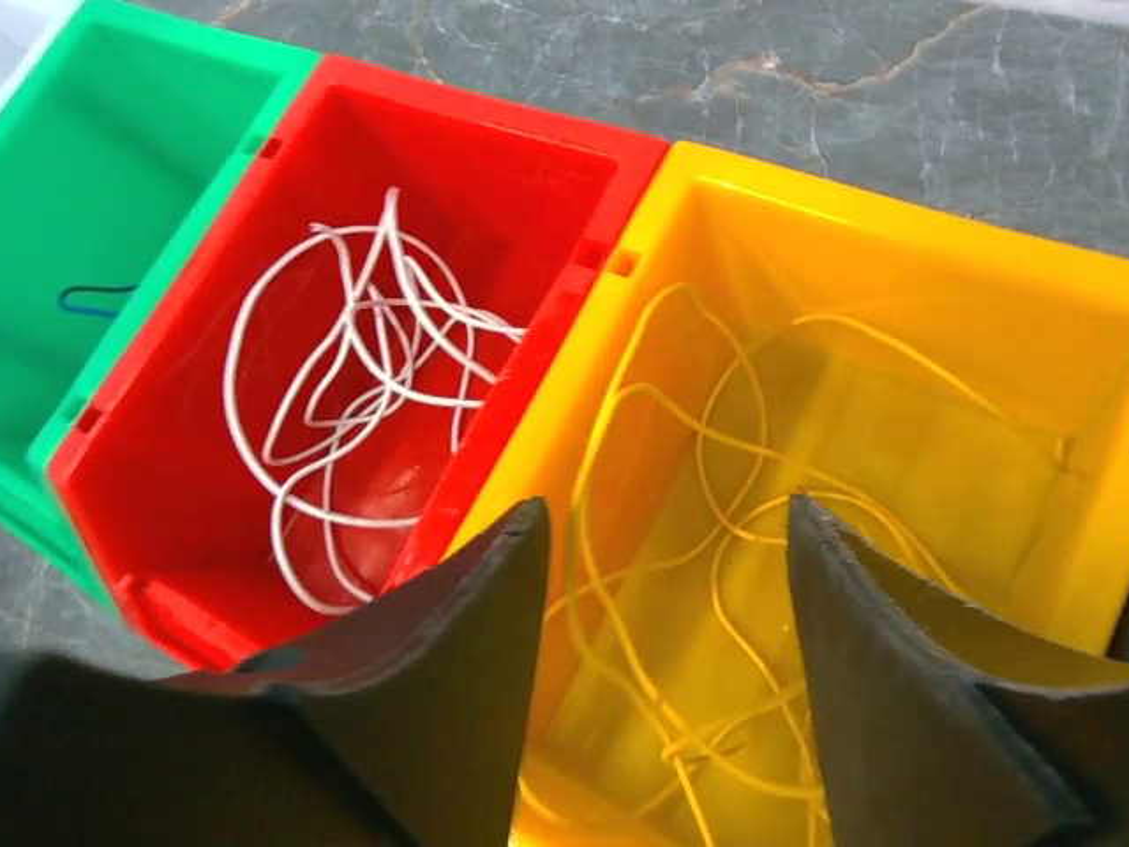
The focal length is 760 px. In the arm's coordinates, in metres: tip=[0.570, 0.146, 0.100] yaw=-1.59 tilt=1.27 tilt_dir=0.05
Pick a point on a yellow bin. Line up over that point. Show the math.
Yellow bin: pixel (928, 366)
Where the gripper would land: (729, 582)
Error right in the picture ≈ 0.058 m
Error up in the picture ≈ 0.046 m
Picture right, in the arm's axes = (cos(yaw), sin(yaw)) = (cos(-1.59), sin(-1.59)) = (-0.019, -1.000)
Picture up, in the arm's axes = (-sin(yaw), cos(yaw)) = (1.000, -0.019)
Move = error right × picture right + error up × picture up = 0.058 × (-0.019, -1.000) + 0.046 × (1.000, -0.019) = (0.045, -0.059) m
Target = tip + move = (0.570, 0.146) + (0.045, -0.059) = (0.615, 0.087) m
Length of the move = √(0.045² + (-0.059)²) = 0.074 m
Already lined up (within 0.02 m)? 0.074 ≥ 0.02, so no
